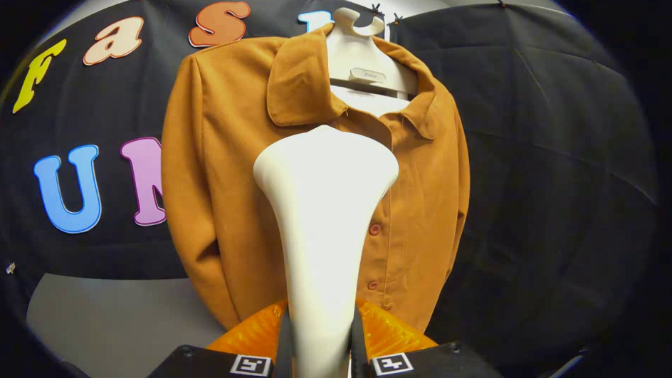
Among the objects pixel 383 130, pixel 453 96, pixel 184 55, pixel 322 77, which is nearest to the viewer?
pixel 322 77

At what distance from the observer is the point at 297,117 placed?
0.691 feet

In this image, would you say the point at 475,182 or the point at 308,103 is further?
the point at 475,182

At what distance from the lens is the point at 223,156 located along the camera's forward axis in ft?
0.63

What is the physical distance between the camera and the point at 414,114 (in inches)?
10.34

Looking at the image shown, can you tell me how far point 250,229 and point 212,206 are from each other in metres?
0.04

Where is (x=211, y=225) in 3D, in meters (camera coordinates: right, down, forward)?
(-0.117, 0.039, 0.196)

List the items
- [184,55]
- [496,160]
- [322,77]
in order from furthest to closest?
[496,160] → [184,55] → [322,77]

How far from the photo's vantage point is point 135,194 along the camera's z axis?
1.667 ft

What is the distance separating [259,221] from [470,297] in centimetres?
83.5

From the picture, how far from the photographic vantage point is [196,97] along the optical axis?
0.558 ft

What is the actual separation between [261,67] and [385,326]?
0.846 feet

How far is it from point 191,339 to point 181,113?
0.32 meters

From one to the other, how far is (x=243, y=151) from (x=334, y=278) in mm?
151

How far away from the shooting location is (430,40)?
790 mm

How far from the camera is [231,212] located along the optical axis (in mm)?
198

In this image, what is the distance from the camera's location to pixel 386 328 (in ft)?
0.30

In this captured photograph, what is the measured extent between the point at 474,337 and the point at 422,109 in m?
0.92

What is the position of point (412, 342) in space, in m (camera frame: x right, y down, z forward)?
(0.035, 0.075, 0.076)

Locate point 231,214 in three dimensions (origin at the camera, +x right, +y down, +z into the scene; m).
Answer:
(-0.097, 0.026, 0.199)

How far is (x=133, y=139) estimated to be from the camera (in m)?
0.48

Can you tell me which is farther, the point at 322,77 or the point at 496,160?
the point at 496,160

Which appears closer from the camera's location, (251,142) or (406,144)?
(251,142)
